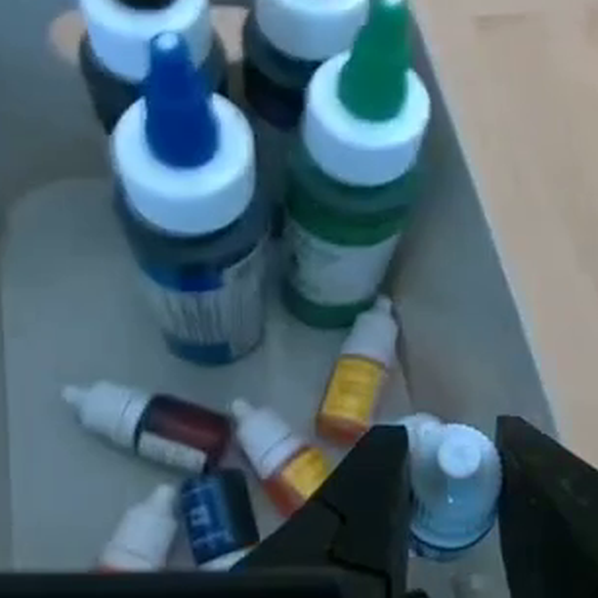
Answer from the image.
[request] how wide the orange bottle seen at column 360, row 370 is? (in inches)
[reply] 0.6 inches
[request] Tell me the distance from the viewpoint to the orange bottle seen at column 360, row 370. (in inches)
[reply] 7.9 inches
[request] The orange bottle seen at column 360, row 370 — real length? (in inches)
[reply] 2.0 inches
